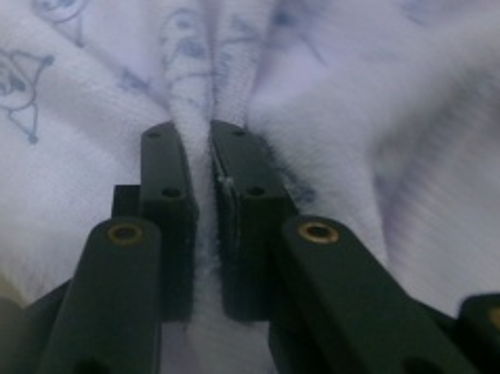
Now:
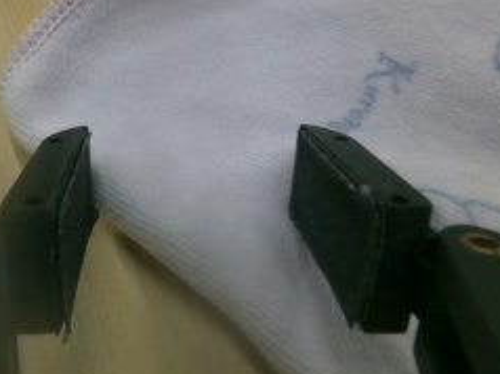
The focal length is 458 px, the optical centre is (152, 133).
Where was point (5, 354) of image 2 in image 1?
on the gripper
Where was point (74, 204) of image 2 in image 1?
on the gripper
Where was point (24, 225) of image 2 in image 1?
on the gripper
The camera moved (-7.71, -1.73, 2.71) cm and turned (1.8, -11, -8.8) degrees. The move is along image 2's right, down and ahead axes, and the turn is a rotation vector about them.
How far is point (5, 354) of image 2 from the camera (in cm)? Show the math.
Same point in image 1: it moves with the camera, so can't triangulate
Estimated depth ≈ 4.7 cm
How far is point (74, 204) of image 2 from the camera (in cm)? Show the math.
Same point in image 1: it moves with the camera, so can't triangulate
Estimated depth ≈ 8.1 cm
